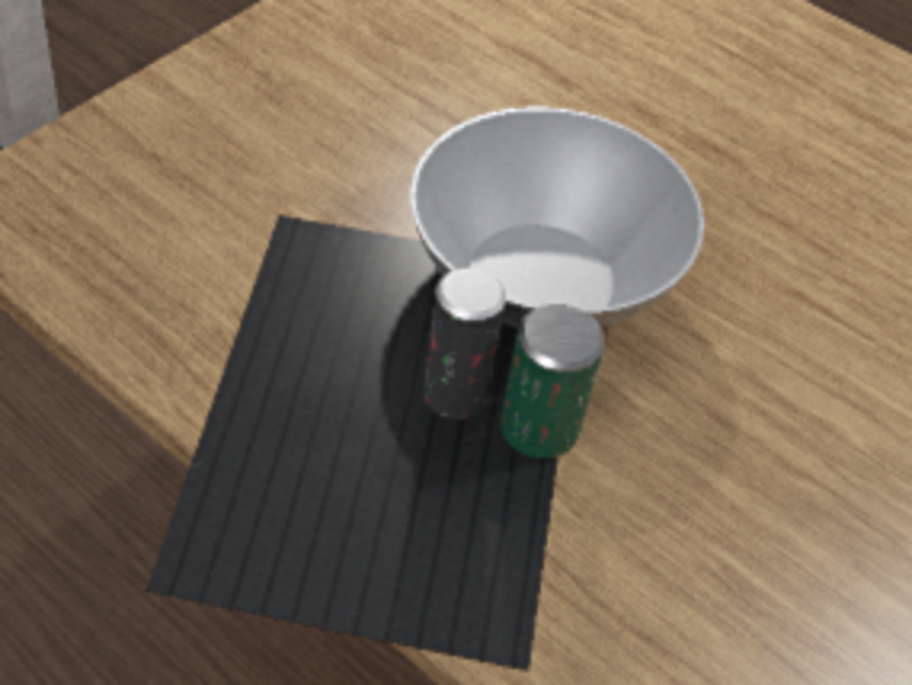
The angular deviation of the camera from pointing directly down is 41 deg.
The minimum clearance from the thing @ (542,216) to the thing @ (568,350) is 0.012 m.
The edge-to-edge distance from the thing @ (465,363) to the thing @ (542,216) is 0.011 m.
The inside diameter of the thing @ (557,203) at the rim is 0.243 m.
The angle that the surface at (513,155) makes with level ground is 59 deg.
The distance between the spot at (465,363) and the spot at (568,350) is 0.087 m.
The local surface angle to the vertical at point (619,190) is 34 deg.
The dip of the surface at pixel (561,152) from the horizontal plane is 60 deg.
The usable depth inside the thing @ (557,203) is 0.091 m.
